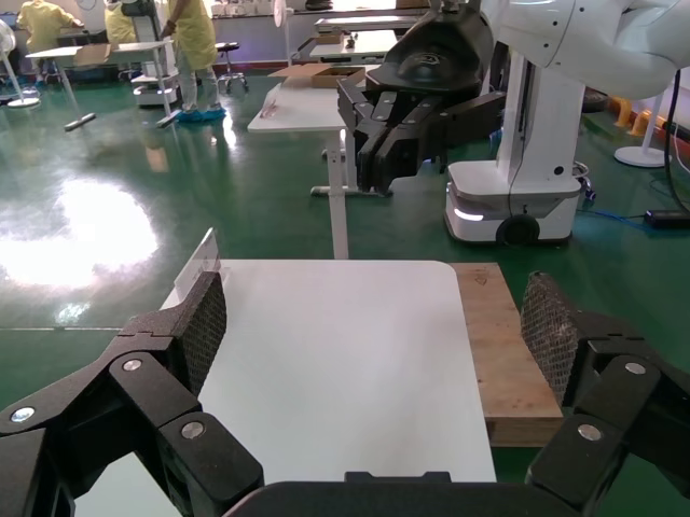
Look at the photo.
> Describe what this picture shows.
A black two-fingered gripper is held open over an empty white tabletop in a green-floored workspace, with a white robot and people in yellow tops in the background.
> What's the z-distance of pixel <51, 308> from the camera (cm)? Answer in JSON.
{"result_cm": 213.8}
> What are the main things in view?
Robot grippers, white tables, a white robot, a wooden board, people in yellow
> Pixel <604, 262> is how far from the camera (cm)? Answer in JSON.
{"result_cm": 220.2}
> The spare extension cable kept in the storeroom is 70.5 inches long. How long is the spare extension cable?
The spare extension cable is 70.5 inches long.
